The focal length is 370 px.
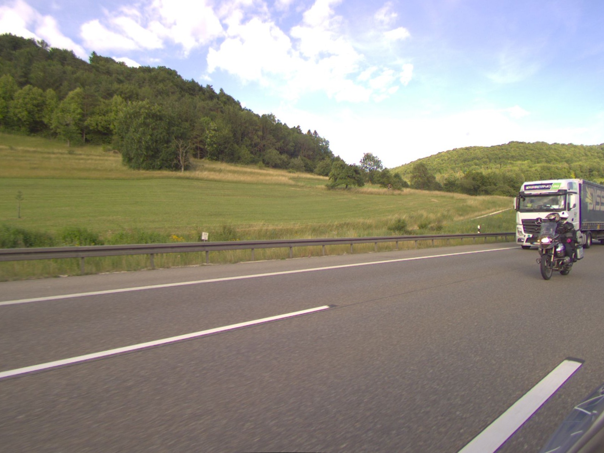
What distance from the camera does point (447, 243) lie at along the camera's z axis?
2528 cm

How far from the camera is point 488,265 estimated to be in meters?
13.1

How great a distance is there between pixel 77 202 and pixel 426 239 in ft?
133

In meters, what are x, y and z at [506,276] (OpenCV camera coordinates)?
(5.53, 1.31, 10.42)

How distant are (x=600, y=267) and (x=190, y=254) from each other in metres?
14.1

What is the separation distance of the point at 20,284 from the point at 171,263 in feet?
16.8

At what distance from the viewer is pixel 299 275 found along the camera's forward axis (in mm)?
10469

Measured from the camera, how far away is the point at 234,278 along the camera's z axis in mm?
9618

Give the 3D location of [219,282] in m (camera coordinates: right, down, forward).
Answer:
(-2.03, 1.32, 9.07)

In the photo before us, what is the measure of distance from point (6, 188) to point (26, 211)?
2070cm

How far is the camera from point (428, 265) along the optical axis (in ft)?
42.5

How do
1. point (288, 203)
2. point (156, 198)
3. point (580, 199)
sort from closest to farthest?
1. point (580, 199)
2. point (156, 198)
3. point (288, 203)

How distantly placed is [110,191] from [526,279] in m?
57.2

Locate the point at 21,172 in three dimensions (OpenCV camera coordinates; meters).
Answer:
(-48.70, -9.08, 62.89)

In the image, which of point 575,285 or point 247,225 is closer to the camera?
point 575,285

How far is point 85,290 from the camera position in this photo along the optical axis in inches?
311

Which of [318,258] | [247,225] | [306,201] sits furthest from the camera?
[306,201]

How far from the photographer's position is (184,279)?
9.42 metres

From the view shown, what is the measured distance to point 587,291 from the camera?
27.2ft

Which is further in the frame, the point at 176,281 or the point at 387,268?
the point at 387,268

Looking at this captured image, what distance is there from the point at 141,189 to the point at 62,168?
2554 centimetres

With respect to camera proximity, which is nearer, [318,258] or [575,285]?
[575,285]

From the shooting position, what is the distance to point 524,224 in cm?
2197
